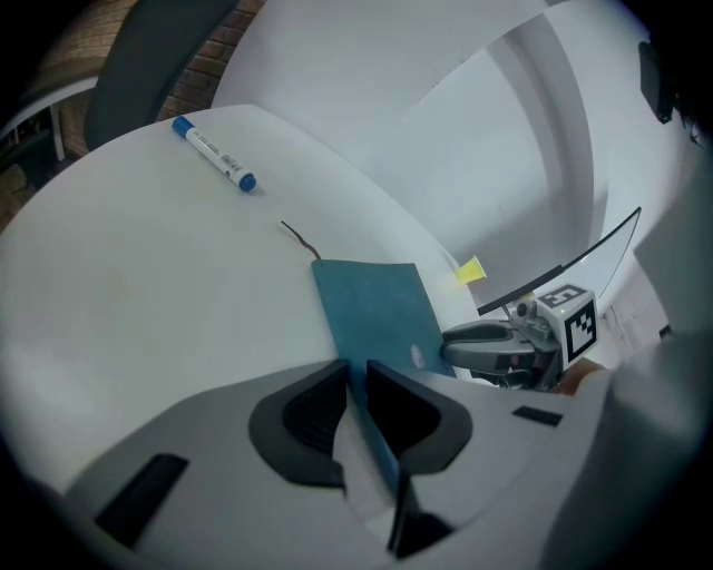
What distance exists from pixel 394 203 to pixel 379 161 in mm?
112

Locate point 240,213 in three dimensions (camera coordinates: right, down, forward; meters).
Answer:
(-0.096, -0.056, 0.117)

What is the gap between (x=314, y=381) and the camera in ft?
0.253

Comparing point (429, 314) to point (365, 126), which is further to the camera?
point (365, 126)

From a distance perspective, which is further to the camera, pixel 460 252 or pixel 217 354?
pixel 460 252

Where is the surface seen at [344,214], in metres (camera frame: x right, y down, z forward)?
(-0.016, -0.092, 0.220)

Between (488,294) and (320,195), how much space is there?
4.733 feet

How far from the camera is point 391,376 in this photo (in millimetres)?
85

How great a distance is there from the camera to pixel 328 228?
0.181 metres

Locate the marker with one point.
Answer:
[215,155]

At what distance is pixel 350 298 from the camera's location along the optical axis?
0.486 ft

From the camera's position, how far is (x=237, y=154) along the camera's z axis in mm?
142

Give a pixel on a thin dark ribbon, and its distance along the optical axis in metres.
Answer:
(298, 236), 0.147 metres

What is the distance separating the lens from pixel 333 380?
91 millimetres

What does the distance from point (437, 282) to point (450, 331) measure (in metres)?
0.153

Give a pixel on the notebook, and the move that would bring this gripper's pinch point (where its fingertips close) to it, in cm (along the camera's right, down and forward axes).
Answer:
(379, 307), offset (1.4, -2.8, 4.9)

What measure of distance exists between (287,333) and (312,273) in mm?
54

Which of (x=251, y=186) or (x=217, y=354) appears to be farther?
(x=251, y=186)

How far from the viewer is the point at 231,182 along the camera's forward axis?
0.402ft

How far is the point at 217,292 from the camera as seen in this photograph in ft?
0.277
